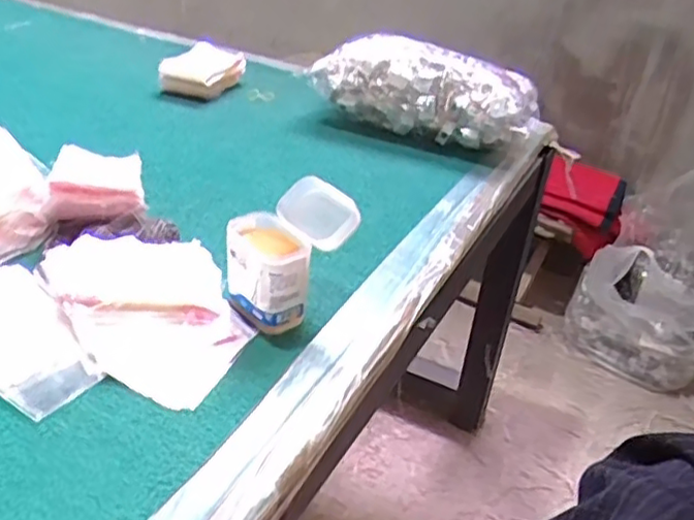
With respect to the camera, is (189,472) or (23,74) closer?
(189,472)

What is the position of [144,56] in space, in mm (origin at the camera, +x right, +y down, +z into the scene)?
(-315, -316, 1057)

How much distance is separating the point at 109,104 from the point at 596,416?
1048 mm

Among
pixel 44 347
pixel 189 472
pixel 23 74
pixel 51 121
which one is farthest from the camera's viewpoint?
pixel 23 74

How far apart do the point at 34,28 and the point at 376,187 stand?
0.719 metres

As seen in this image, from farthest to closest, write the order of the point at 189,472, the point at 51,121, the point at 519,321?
the point at 519,321, the point at 51,121, the point at 189,472

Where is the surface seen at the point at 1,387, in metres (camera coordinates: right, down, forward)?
(-0.224, 0.083, 0.441)

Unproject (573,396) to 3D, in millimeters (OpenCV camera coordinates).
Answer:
(462, 279, 1390)

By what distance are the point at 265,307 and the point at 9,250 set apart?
238mm

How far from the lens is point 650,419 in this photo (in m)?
1.332

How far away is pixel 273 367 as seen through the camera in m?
0.480

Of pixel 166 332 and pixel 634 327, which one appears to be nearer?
pixel 166 332

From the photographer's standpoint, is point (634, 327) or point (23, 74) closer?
point (23, 74)

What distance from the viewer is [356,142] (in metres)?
0.835

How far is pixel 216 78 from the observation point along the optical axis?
3.064ft

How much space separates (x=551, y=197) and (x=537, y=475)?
0.616 m

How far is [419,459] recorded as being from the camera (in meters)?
1.204

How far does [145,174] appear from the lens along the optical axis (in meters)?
0.714

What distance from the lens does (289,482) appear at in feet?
1.328

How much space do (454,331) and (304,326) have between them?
1024 millimetres

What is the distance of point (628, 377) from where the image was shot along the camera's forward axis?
141.8cm

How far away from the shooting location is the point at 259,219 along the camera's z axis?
53.1 centimetres

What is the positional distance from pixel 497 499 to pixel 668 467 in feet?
2.846
